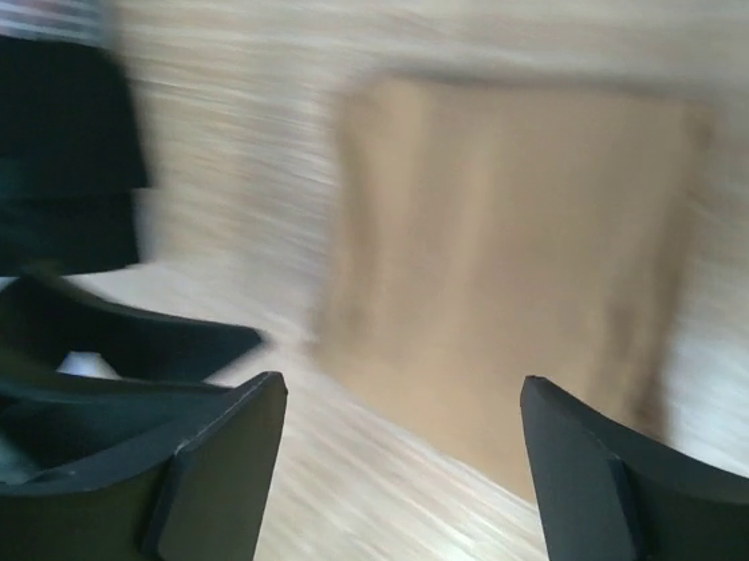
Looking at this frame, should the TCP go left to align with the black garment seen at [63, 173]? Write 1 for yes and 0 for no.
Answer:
1
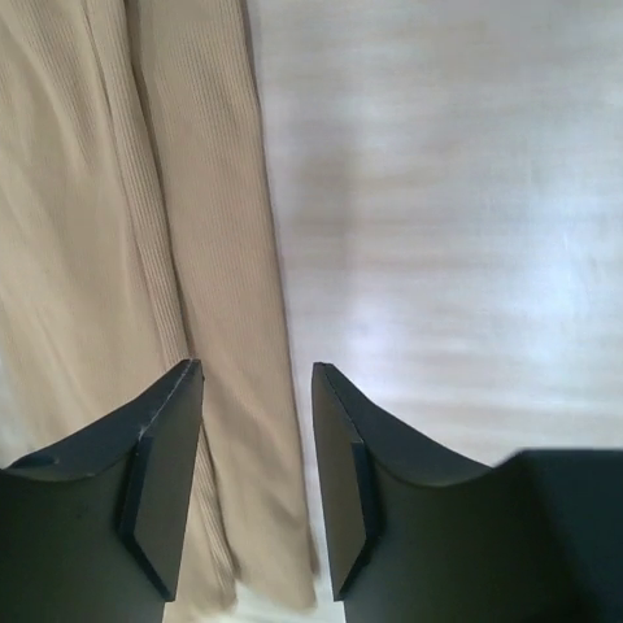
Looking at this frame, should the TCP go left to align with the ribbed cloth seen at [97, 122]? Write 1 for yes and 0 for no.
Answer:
1
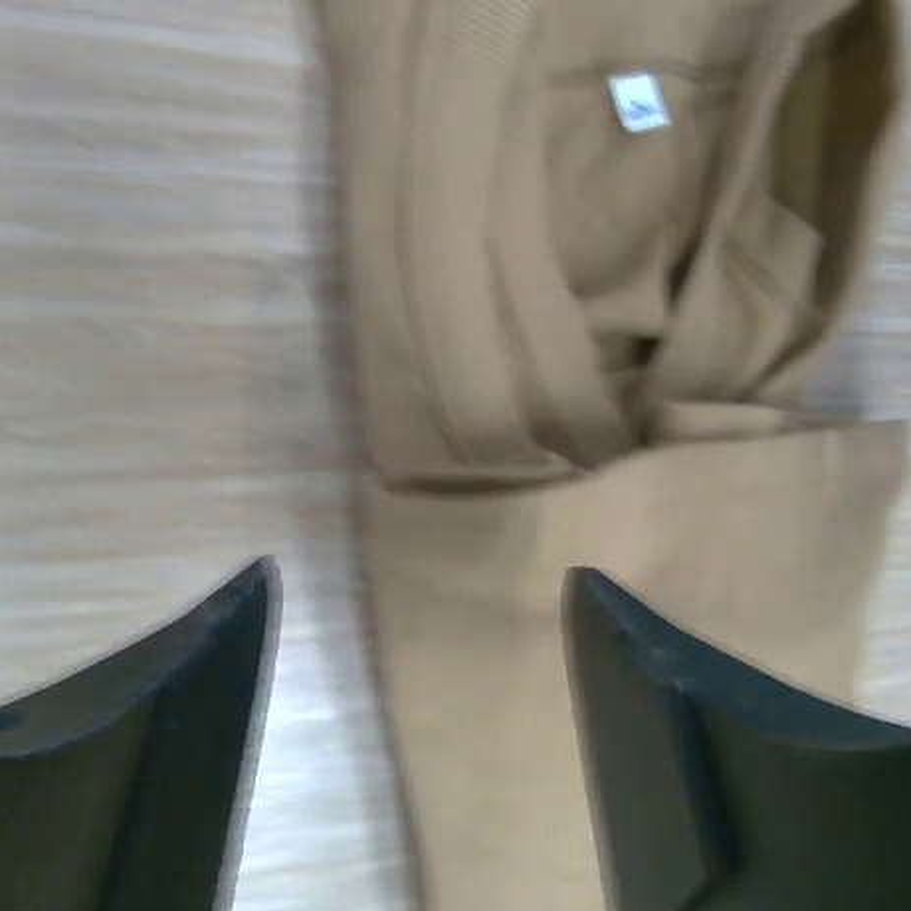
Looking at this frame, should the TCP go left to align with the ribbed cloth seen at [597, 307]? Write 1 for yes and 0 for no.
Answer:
0
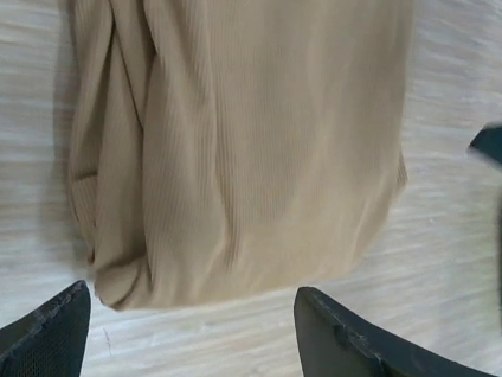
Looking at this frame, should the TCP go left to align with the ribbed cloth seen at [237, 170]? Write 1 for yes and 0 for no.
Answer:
0
